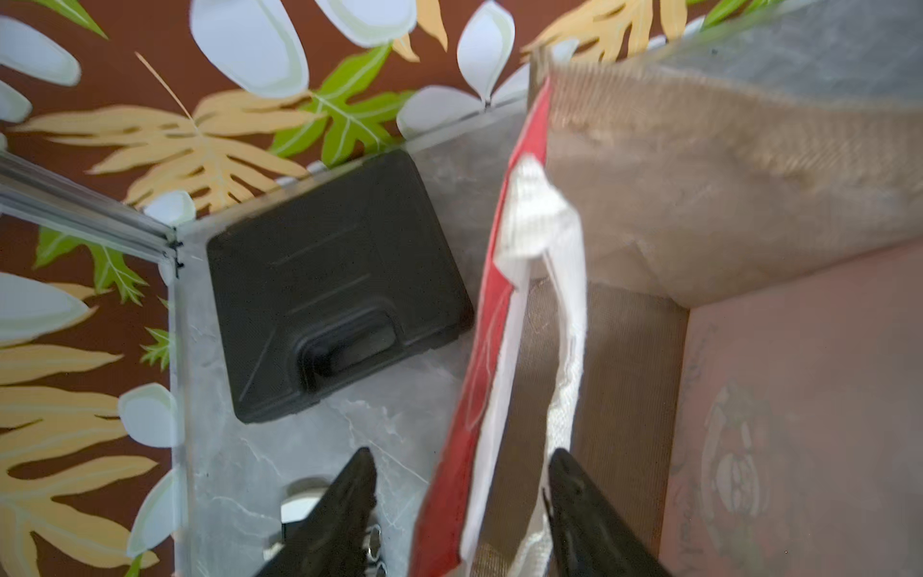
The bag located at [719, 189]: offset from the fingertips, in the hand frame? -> That's 124 millimeters right, 57 millimeters up and 95 millimeters forward.
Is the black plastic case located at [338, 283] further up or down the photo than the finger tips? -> The black plastic case located at [338, 283] is further up in the photo.
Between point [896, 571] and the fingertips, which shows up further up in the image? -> In the image, the fingertips appear further up.
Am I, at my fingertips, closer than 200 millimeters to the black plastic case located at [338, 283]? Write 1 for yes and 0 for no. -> 0
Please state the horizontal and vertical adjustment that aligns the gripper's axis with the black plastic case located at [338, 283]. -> In the end effector's frame, pointing the fingers straight at the black plastic case located at [338, 283] calls for a shift of 113 millimeters left and 46 millimeters down.
